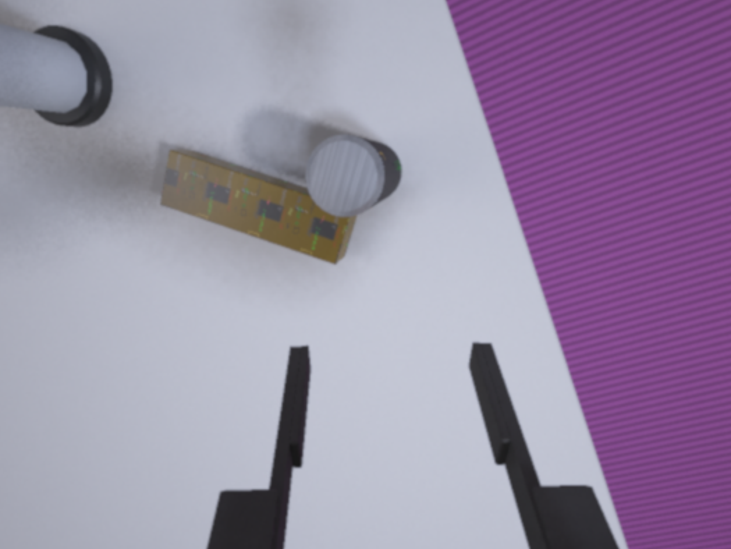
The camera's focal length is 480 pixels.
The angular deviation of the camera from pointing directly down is 16 degrees.
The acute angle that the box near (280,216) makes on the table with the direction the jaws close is 18 degrees.
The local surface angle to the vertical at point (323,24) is 90 degrees.
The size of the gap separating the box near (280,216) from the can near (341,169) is 0.6 cm.
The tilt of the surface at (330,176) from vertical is 90 degrees.
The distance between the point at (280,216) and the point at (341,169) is 12.6 cm.
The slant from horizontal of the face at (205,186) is 0 degrees.
